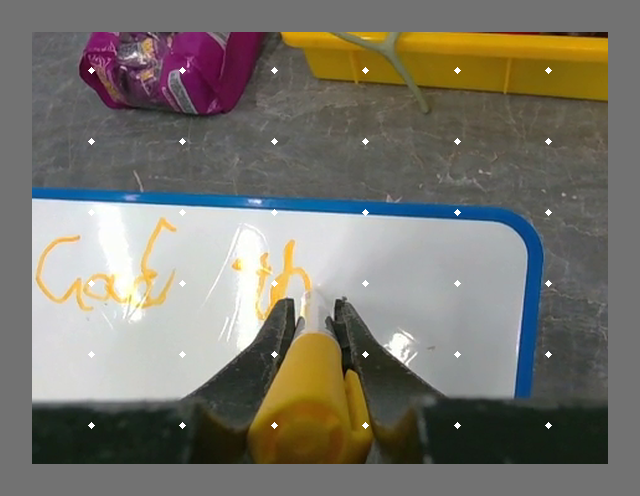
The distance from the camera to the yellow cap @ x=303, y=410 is 7cm.
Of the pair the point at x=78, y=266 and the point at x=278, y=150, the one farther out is the point at x=278, y=150.
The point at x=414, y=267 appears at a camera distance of 21cm.
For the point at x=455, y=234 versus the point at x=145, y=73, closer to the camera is the point at x=455, y=234.
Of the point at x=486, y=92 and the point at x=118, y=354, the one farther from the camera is the point at x=486, y=92.
